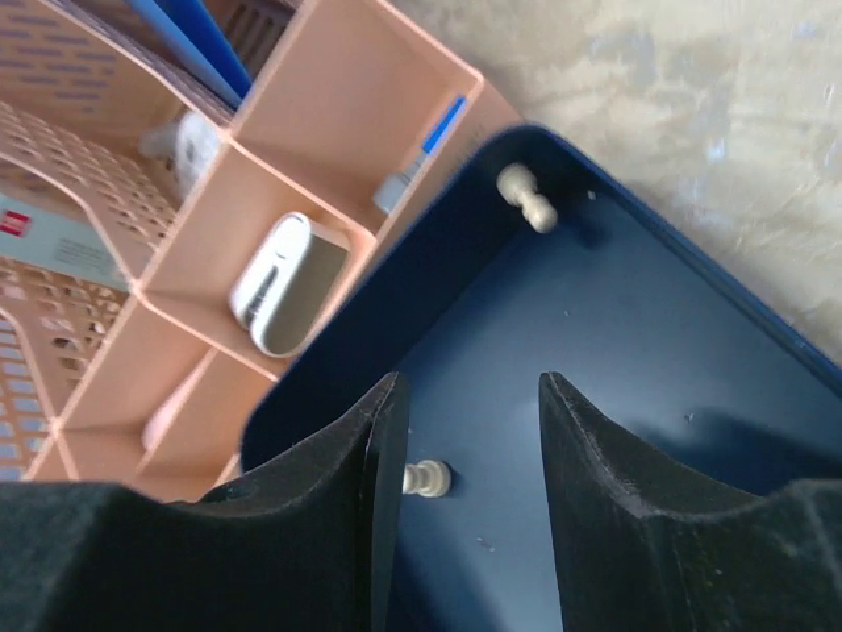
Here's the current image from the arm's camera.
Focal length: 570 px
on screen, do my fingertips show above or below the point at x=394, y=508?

Above

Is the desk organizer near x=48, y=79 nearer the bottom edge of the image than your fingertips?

No

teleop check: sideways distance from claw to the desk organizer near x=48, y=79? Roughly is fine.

Left: 30 centimetres

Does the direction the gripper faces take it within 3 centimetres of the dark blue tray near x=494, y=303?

No

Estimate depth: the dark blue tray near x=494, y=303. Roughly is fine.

Approximately 26 centimetres

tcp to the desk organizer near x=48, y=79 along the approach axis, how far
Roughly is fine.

Approximately 30 centimetres

